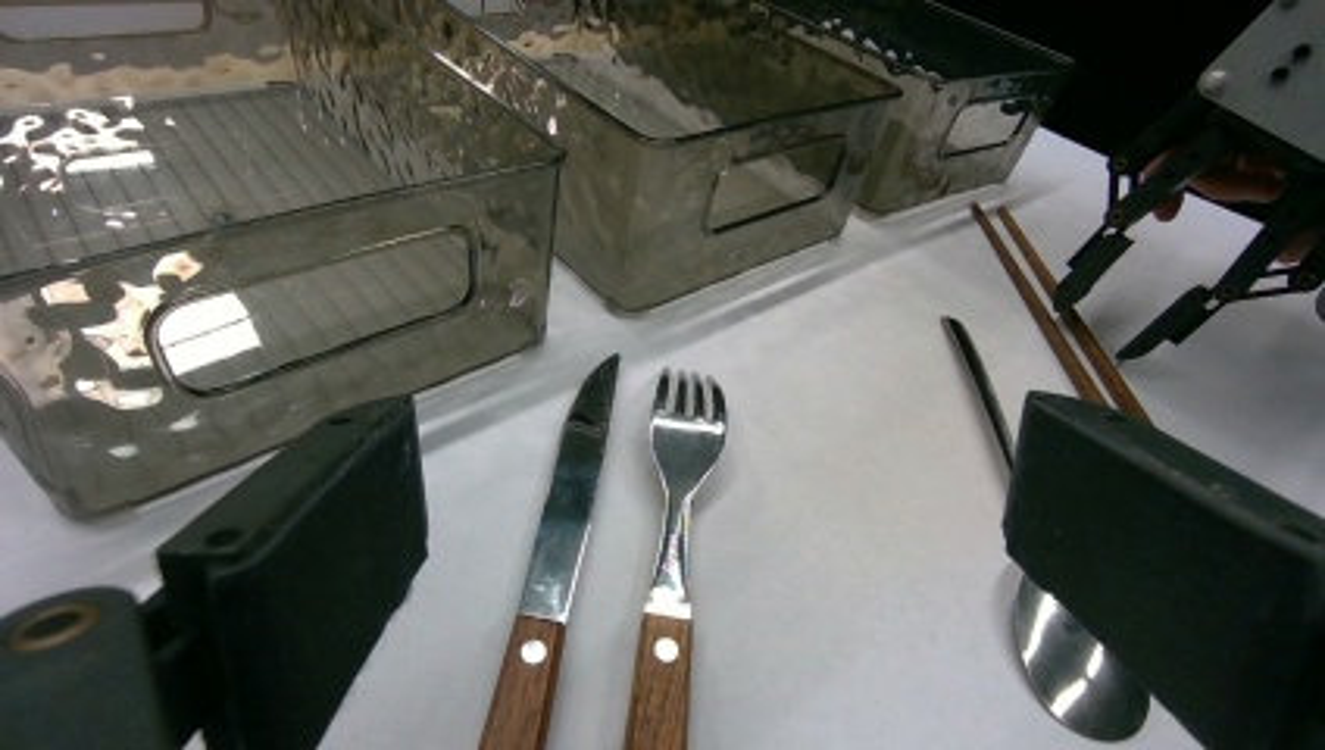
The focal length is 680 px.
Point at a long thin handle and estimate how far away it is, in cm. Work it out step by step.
Pixel: (523, 682)
Edges: (498, 680), (553, 692)
Apparent size = √((553 − 498)² + (692 − 680)²) = 56 px
Physical size ≈ 1.3 cm
Distance from the camera = focal length × physical size / apparent size = 680 × 1.3 / 56 = 15.8 cm
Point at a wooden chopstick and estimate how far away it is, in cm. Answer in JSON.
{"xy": [1082, 329], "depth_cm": 32.4}
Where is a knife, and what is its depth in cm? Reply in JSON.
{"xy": [573, 479], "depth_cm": 21.0}
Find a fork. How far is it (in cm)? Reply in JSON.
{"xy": [689, 426], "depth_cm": 22.3}
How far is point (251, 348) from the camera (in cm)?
22.9
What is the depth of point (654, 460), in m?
0.23
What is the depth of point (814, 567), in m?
0.21
